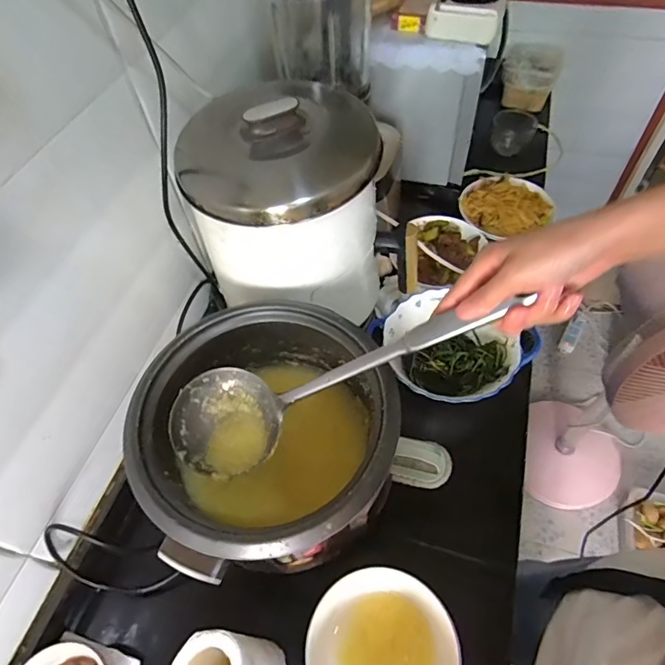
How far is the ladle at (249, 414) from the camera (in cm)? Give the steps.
Edge pixels: (222, 475), (535, 293)
Actual size ≈ 33.5 cm
Size in the image = sqrt((535 - 222)^2 + (475 - 293)^2) = 362 px
Focal length ≈ 470 px
Depth = focal length * actual size / size in the image = 470 * 33.5 / 362 = 43.5 cm
